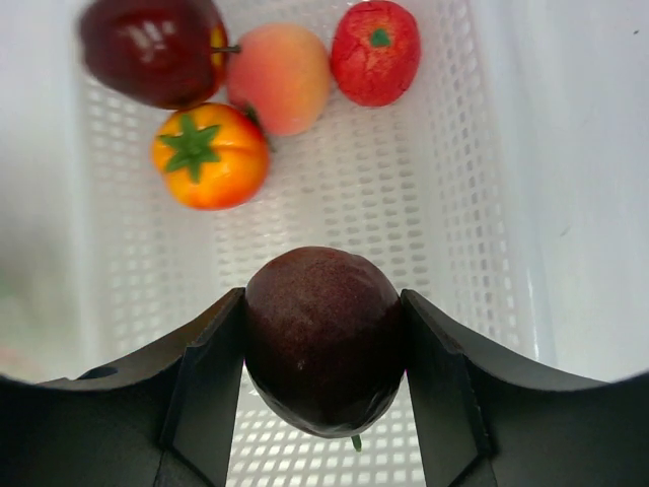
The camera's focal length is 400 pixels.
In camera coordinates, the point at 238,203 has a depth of 11.3 in.
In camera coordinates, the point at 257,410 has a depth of 12.4 in.
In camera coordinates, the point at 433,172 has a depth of 11.8 in.
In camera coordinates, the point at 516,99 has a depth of 11.7 in.
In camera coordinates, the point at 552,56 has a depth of 11.5 in.
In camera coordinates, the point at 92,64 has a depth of 9.4 in.
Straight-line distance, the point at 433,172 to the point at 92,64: 9.4 in.
